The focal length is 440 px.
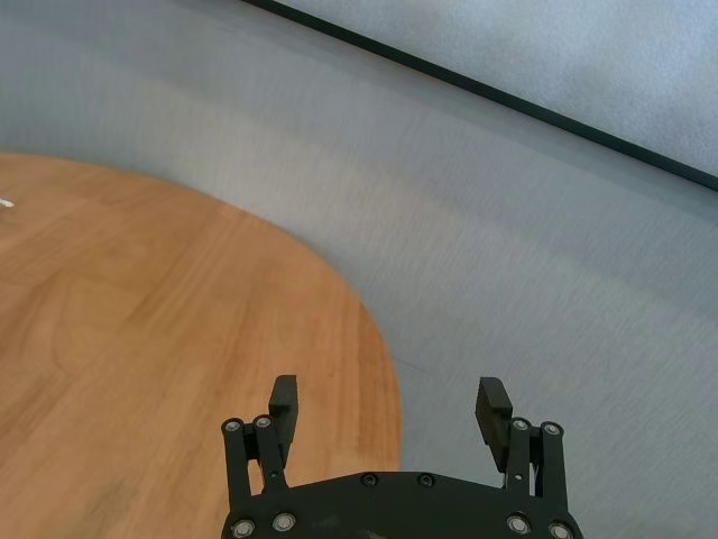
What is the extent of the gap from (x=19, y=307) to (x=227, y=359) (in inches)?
6.17

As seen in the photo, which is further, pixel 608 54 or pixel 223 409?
pixel 608 54

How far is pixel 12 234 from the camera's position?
0.40 metres

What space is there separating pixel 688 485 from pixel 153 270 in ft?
2.37

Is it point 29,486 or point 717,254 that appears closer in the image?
point 29,486

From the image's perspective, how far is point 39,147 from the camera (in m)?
0.64

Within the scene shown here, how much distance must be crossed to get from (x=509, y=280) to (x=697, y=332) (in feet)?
0.71

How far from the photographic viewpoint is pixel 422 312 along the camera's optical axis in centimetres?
59.1

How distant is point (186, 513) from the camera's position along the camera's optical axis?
24.3 centimetres

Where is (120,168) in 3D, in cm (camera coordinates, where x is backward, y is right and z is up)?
(-62.1, -33.7, 14.5)

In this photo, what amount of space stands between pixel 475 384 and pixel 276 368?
34.8 centimetres

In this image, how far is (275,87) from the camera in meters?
0.52

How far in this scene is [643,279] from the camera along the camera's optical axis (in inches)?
19.64

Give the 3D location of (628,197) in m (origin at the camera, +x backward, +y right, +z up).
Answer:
(-0.469, 0.288, 0.080)

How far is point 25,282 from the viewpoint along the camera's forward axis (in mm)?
350

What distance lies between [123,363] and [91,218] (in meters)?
0.22

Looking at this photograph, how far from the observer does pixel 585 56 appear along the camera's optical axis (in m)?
0.41

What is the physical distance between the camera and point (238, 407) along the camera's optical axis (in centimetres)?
31.8

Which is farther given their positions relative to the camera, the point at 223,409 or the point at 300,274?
the point at 300,274

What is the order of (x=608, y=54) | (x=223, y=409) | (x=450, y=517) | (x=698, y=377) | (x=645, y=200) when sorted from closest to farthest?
(x=450, y=517) < (x=223, y=409) < (x=608, y=54) < (x=645, y=200) < (x=698, y=377)

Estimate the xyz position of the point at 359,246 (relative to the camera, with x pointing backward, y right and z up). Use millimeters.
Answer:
(-576, 1, 33)

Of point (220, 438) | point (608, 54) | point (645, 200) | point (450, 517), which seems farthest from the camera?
point (645, 200)

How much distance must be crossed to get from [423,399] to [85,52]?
25.70 inches
